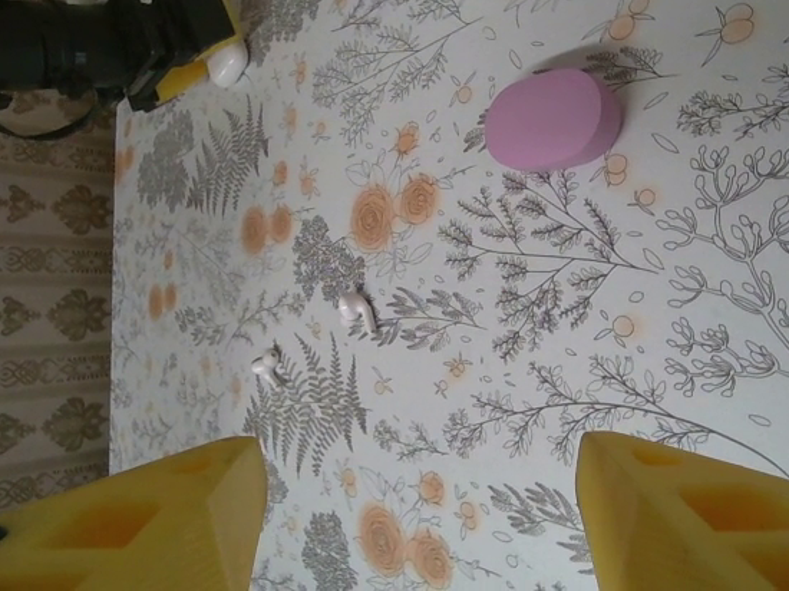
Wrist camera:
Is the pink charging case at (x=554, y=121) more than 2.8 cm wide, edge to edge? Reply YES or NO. YES
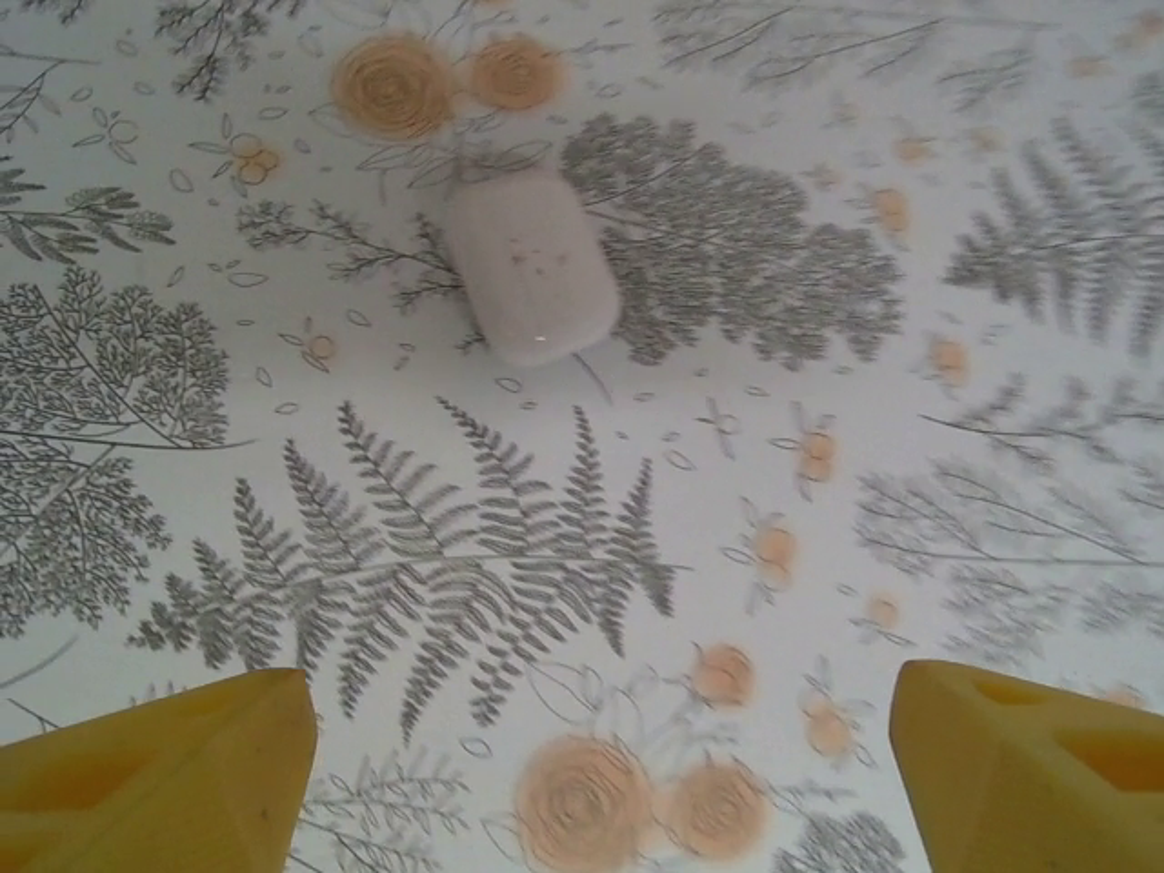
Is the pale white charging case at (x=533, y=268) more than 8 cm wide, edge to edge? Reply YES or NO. NO
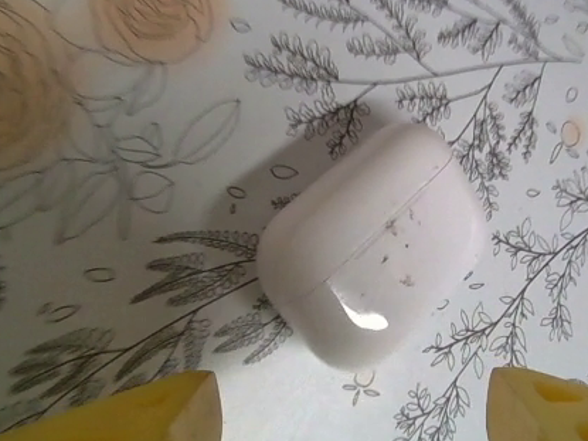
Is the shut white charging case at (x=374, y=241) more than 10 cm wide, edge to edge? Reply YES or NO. NO
